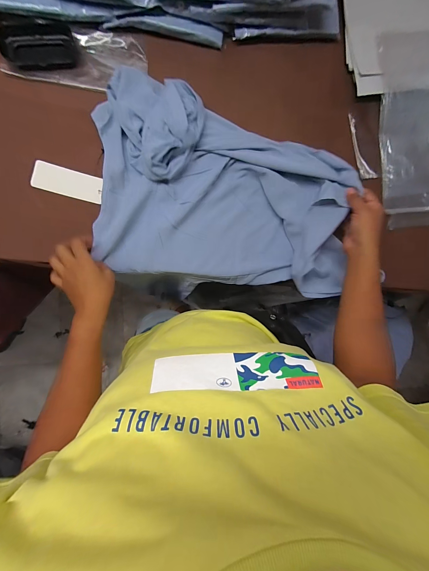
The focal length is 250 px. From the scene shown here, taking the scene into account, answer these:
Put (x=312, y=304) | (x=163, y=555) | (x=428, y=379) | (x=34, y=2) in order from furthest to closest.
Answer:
1. (x=428, y=379)
2. (x=312, y=304)
3. (x=34, y=2)
4. (x=163, y=555)

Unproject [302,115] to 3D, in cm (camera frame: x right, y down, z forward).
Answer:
(18.4, -35.7, 51.7)

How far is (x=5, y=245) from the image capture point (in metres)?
0.44

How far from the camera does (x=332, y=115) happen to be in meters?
0.50

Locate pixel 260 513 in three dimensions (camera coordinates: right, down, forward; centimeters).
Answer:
(2.4, 12.0, 12.9)

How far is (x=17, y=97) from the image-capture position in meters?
0.43

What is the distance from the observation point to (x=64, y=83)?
43.6 cm

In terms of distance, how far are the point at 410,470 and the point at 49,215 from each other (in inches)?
23.18

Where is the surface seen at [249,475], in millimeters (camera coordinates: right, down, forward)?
(21, 115, 149)

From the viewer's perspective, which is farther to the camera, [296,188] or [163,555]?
[296,188]

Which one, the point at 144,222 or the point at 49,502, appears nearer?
the point at 49,502

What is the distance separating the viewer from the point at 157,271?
18.95 inches

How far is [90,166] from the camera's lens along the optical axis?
49.0 centimetres

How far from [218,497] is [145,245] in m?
0.40

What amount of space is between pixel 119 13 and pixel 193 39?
129 mm

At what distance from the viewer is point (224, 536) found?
0.391 feet

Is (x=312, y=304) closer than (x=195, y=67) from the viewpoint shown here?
No

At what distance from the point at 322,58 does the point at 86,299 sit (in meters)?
0.63

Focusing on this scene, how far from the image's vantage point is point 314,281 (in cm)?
50.2

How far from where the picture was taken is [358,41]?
49.3 cm

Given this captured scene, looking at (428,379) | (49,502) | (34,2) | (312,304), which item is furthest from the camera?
(428,379)

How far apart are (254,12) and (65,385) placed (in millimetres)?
673

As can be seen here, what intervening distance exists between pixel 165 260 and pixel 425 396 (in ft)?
5.28
